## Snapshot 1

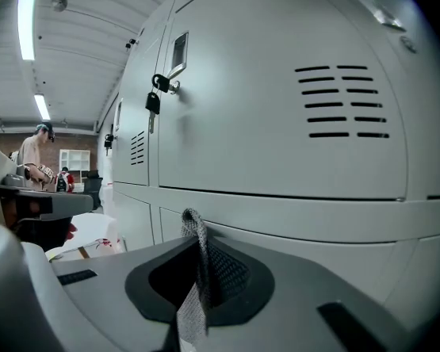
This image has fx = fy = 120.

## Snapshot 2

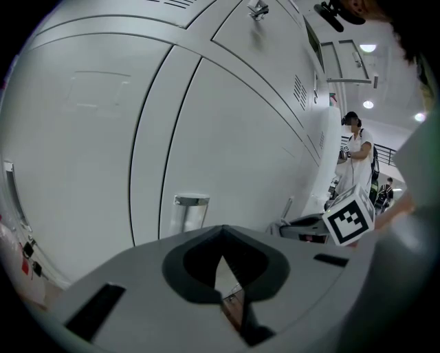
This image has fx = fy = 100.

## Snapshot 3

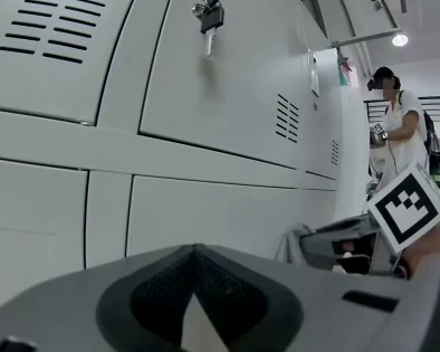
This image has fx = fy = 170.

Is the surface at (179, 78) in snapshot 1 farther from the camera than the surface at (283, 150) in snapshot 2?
no
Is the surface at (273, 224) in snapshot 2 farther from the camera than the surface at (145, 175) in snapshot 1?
yes
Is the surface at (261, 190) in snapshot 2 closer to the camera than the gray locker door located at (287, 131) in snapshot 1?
no
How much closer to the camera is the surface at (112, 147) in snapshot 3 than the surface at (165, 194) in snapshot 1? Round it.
0.05 meters
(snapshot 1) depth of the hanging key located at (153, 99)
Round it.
0.11 meters
